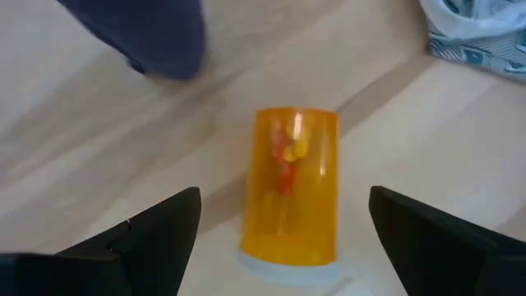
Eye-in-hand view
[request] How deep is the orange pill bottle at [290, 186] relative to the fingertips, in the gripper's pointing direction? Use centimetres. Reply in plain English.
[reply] 1.8 cm ahead.
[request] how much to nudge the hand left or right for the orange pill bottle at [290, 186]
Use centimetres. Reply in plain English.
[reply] 0.2 cm to the right, more or less.
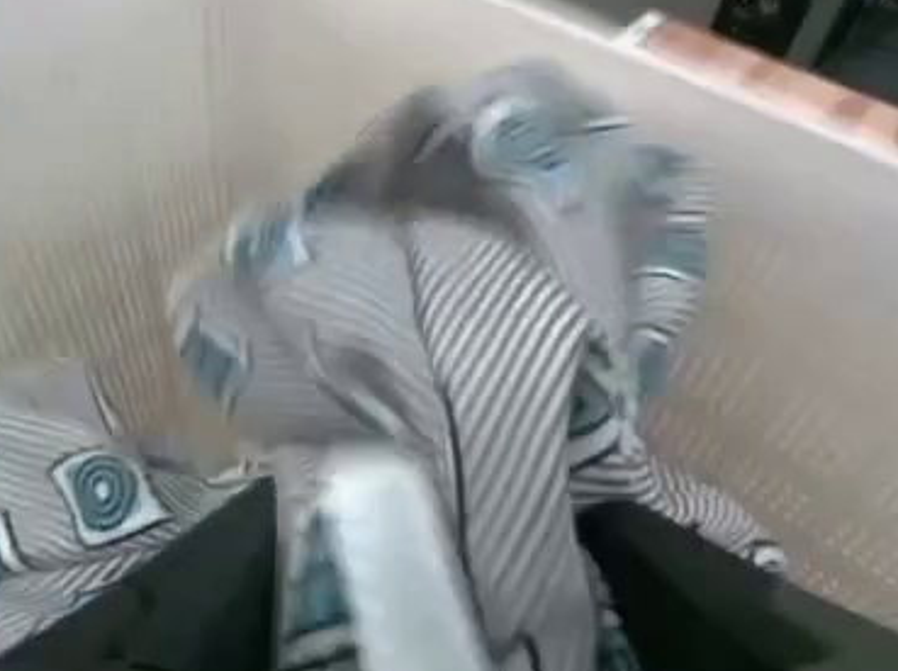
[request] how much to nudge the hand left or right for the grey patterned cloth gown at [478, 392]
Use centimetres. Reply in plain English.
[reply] 0.4 cm to the right, more or less.
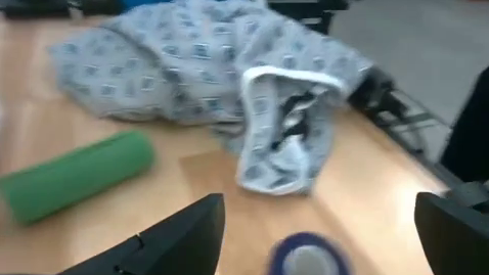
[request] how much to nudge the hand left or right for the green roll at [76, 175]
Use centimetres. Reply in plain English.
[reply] 17.5 cm to the left, more or less.
